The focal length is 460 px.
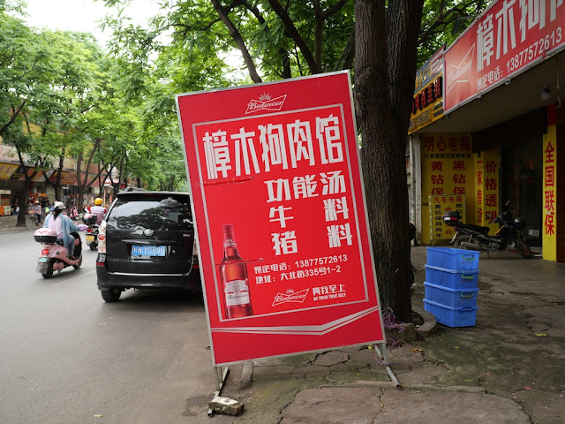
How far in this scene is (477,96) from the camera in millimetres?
8102

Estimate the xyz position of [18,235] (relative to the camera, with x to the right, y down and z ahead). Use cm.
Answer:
(-1153, 102, 2011)

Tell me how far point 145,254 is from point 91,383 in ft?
9.00

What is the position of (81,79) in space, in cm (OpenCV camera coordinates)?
(-990, -650, 2272)

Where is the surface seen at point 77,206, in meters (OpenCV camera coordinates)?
(-15.33, -0.43, 34.44)

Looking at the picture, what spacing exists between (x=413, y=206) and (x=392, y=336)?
9.96m

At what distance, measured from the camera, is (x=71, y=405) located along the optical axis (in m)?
3.52

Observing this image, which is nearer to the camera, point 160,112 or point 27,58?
point 160,112

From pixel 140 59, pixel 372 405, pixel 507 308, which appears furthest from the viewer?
pixel 140 59

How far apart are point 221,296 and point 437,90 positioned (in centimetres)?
899

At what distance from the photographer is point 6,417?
3.31 m

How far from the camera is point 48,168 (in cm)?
2680

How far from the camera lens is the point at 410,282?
4.82m

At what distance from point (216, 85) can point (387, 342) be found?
33.8 feet

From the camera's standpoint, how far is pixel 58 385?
3.91 metres

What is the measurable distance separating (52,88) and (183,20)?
14.3 metres

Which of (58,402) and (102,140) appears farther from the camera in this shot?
(102,140)

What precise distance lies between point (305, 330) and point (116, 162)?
34.4 metres

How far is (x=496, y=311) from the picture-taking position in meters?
5.91

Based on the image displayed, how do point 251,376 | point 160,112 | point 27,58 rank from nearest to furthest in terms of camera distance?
point 251,376 < point 160,112 < point 27,58

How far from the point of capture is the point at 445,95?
32.8 feet

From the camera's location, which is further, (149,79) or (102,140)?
(102,140)

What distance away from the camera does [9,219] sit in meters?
29.9
